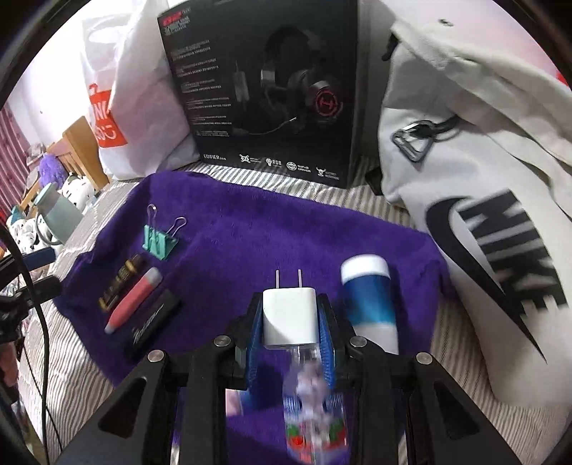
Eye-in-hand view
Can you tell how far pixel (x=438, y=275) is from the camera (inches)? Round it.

5 inches

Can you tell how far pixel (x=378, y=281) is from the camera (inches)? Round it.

5 inches

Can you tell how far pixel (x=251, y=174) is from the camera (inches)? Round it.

10 inches

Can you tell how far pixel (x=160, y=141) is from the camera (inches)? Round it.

9 inches

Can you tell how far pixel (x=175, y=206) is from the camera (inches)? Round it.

9 inches

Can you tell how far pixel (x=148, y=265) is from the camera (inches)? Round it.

8 inches

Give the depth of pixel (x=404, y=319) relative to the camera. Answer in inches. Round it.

5 inches

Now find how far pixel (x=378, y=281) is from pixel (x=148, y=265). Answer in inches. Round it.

8 inches

